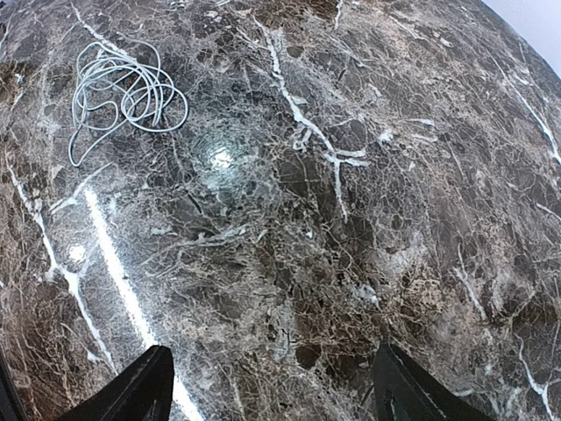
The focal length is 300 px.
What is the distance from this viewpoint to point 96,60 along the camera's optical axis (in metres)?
0.260

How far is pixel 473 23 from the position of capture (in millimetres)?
270

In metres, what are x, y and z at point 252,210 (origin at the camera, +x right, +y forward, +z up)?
(-0.013, 0.203, 0.000)

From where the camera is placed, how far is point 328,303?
18.3cm

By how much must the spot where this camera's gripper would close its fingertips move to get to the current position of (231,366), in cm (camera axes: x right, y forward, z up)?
(-2.6, 7.9, -4.6)

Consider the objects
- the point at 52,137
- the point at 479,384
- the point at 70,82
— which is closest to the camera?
the point at 479,384

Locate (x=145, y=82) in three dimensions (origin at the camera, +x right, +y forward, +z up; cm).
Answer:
(-11.8, 24.4, 11.9)

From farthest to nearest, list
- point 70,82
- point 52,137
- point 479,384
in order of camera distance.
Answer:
point 70,82 > point 52,137 > point 479,384

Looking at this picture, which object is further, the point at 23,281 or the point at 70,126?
the point at 70,126

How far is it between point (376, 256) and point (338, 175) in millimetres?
62

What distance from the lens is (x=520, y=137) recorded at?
0.716 ft

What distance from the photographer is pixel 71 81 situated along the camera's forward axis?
0.831 feet

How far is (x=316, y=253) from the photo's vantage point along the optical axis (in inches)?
7.61

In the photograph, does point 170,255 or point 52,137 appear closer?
point 170,255

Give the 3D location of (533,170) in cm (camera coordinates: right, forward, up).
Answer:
(24.6, 20.8, 3.8)

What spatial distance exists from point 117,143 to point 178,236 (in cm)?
10.1

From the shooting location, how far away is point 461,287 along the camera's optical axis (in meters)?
0.182

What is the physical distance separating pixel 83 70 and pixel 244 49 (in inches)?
7.05

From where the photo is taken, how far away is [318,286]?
0.187 m

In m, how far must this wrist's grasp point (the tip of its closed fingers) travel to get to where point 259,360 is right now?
0.091

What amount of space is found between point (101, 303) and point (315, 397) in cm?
16.0

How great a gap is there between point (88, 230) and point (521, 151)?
385mm

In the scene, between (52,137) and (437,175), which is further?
(52,137)

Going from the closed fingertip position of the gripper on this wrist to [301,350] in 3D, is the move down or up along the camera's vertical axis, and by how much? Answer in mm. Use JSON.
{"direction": "down", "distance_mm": 35}

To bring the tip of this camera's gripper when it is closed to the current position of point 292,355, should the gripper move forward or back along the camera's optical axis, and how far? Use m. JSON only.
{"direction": "forward", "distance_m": 0.080}

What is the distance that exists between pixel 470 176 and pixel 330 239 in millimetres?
131

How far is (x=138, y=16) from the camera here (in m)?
0.281
